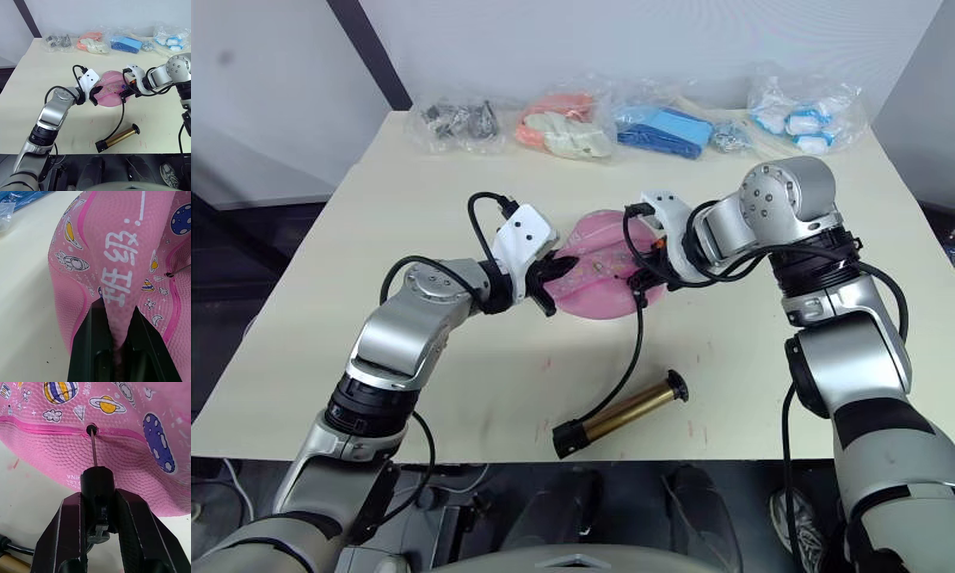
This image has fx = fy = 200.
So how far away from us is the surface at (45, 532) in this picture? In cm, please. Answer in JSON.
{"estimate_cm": 6.8}
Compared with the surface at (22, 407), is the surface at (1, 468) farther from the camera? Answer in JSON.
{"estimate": true}
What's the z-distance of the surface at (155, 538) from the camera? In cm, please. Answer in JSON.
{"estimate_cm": 6.6}
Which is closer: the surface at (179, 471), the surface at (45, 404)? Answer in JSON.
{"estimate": "surface at (179, 471)"}
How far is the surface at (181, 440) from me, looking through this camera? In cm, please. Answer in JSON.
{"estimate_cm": 6.6}
